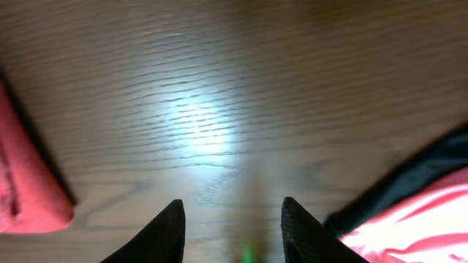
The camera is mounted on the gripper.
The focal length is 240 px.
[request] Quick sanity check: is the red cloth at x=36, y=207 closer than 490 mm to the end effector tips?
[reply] Yes
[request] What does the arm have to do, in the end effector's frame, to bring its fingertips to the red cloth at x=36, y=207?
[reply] 170 mm left, then 75 mm down, then 85 mm forward
